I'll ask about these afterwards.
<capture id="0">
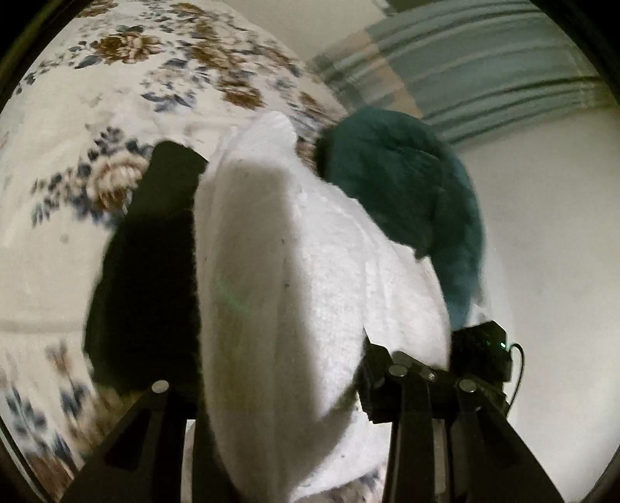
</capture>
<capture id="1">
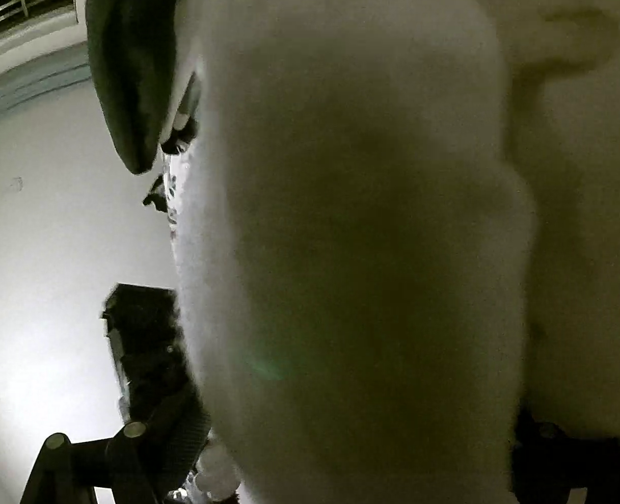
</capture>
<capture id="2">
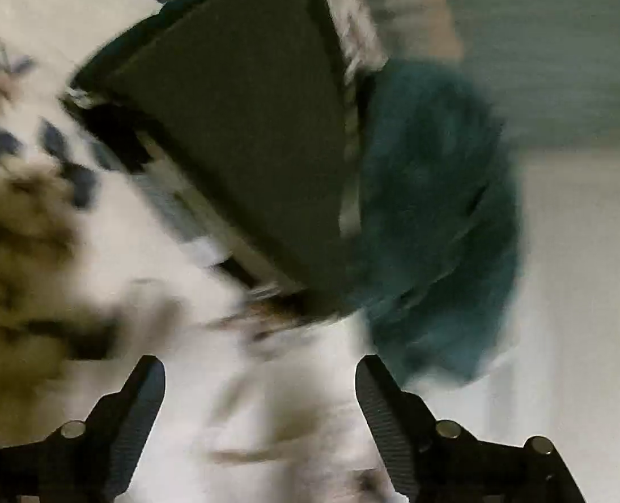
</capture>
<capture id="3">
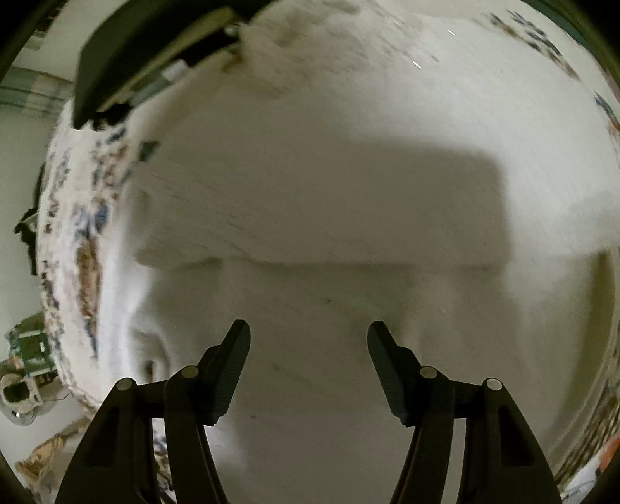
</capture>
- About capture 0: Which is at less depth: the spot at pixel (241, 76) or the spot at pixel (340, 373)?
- The spot at pixel (340, 373) is nearer.
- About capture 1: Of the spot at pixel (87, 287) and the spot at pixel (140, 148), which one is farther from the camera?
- It would be the spot at pixel (87, 287).
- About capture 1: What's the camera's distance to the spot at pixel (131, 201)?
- 173.1 cm or so.
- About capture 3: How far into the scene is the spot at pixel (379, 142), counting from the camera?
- 12.8 cm from the camera.
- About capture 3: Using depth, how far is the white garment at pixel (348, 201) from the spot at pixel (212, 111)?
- 14.6 cm
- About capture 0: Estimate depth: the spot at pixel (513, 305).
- 71.1 cm from the camera.
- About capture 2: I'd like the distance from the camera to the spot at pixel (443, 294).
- Approximately 69.5 cm.
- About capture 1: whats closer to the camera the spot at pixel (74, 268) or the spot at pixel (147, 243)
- The spot at pixel (74, 268) sits closer.
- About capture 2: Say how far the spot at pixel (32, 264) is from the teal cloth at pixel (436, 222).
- I get 59.8 cm.
